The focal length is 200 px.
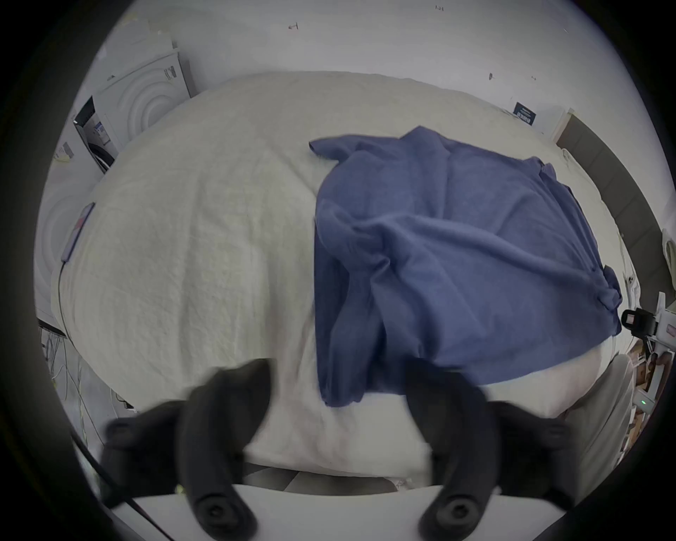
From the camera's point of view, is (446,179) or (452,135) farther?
(452,135)

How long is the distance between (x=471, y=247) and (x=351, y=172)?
0.16 metres

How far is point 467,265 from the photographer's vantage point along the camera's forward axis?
17.8 centimetres

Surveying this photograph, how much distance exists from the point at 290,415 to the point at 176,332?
4.71 inches

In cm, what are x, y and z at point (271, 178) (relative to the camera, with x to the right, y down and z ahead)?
(-7.6, -10.6, 20.5)

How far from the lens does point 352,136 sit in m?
0.23

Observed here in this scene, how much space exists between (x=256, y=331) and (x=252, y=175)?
17.9 cm

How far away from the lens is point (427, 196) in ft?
0.64

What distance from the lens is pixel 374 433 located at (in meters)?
0.12

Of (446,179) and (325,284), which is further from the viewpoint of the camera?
(446,179)

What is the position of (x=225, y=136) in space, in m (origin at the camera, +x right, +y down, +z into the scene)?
(-0.194, -0.230, 0.255)

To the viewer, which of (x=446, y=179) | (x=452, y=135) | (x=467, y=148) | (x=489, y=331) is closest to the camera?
(x=489, y=331)

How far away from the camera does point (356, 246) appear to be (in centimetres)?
16.7

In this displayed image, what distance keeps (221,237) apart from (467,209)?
0.27 meters

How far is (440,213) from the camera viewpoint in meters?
0.18

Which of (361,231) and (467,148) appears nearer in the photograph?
(361,231)

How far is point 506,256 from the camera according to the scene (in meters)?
0.17

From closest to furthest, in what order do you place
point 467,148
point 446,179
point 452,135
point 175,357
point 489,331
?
point 175,357
point 489,331
point 446,179
point 467,148
point 452,135

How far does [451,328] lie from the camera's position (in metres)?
0.15

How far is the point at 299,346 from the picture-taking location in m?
0.14

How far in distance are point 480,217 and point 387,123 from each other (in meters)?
0.23

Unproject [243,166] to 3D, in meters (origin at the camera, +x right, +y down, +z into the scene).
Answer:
(-0.122, -0.136, 0.216)

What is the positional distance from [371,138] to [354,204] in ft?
0.45
